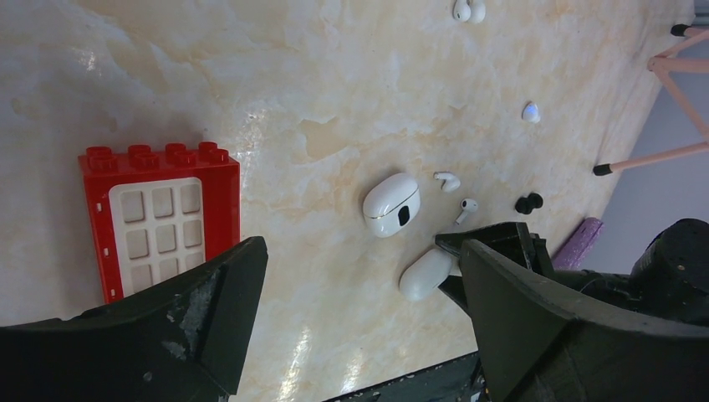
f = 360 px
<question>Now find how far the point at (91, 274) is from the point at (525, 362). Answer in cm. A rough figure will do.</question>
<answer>20</answer>
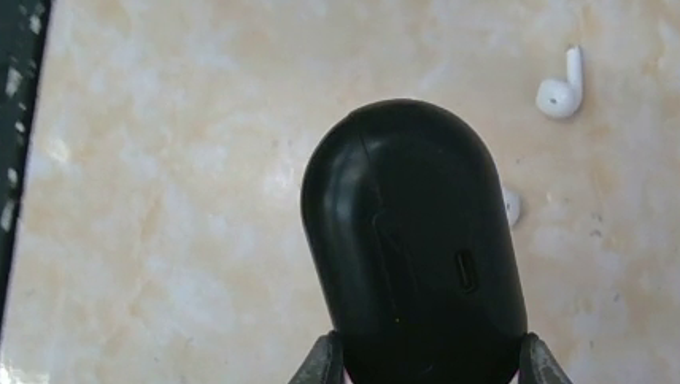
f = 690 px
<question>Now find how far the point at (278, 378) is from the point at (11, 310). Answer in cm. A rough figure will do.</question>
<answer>13</answer>
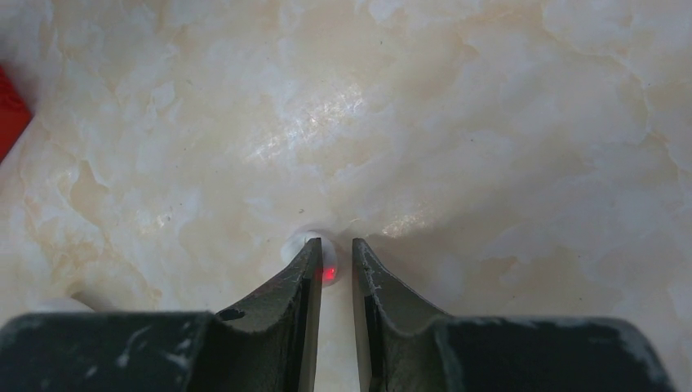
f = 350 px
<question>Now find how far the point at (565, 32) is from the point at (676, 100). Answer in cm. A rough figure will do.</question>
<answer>5</answer>
